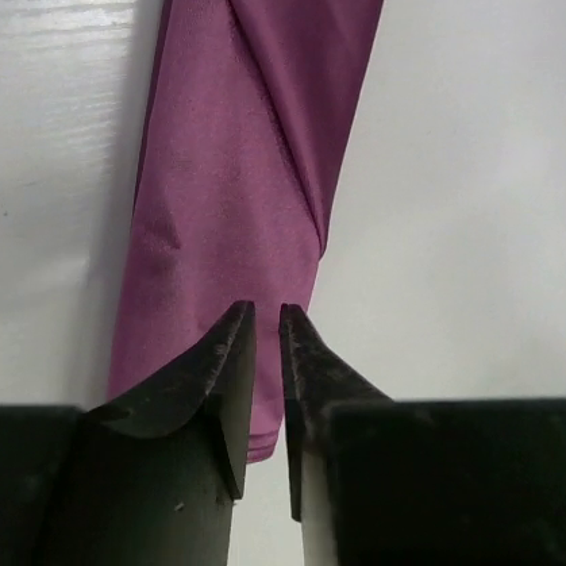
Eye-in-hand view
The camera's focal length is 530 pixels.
finger-to-cloth near <273, 6> gap:
9.9 cm
